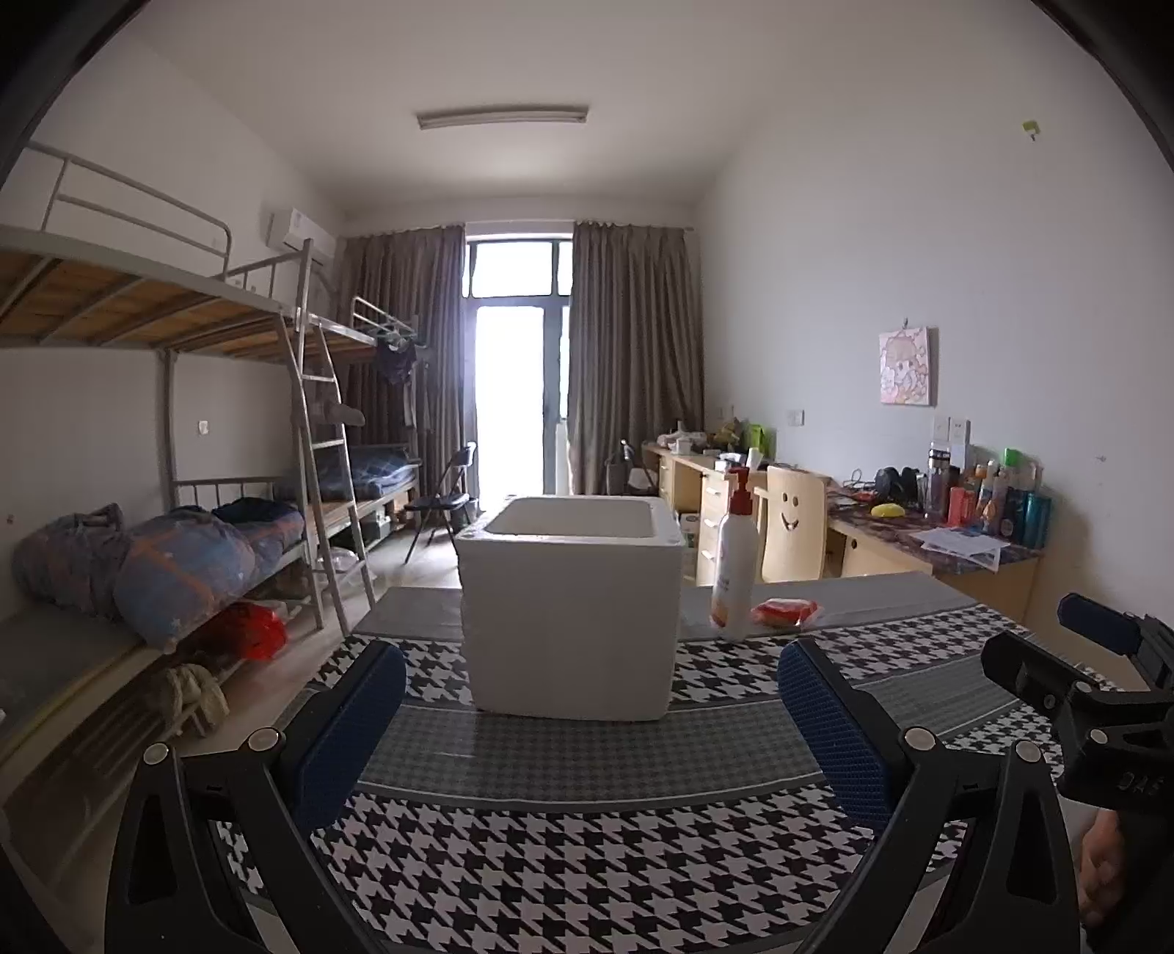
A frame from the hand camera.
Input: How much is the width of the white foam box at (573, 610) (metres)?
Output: 0.168
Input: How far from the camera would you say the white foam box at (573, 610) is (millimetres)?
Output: 335
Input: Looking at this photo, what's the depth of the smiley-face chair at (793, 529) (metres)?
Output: 1.317
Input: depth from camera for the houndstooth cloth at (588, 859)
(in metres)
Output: 0.217
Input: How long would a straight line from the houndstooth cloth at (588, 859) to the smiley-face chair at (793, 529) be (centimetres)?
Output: 128.1
